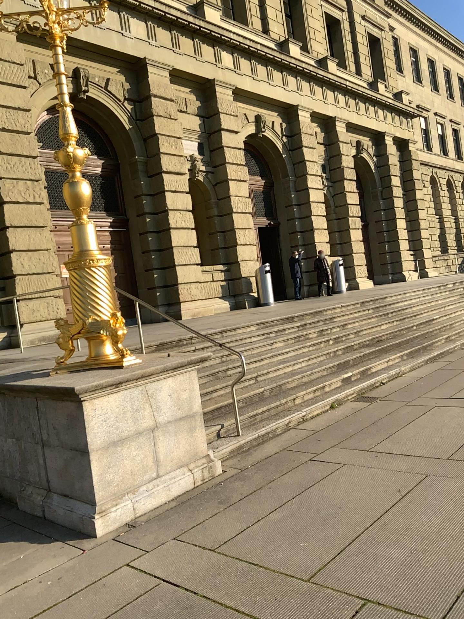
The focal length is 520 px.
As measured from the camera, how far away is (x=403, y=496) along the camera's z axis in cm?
373

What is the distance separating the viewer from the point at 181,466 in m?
4.56

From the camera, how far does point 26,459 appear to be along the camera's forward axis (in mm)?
4500

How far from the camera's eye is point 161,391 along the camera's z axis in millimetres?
4453

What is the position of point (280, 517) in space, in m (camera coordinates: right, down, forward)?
(0.35, 1.52, 3.66)

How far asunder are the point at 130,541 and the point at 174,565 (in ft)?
1.94

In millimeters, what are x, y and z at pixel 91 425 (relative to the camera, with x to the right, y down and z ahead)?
(-1062, 938, 3936)

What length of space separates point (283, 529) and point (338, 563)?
59cm

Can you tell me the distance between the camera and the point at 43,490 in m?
4.43

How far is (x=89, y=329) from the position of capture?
15.2 feet

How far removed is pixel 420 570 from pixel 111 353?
9.75ft

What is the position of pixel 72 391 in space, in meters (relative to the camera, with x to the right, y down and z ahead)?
(-1.23, 0.69, 4.01)

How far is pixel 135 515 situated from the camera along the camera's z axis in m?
4.11

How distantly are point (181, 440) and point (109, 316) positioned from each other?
50.3 inches

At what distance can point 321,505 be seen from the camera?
3.76 m

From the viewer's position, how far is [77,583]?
316 centimetres
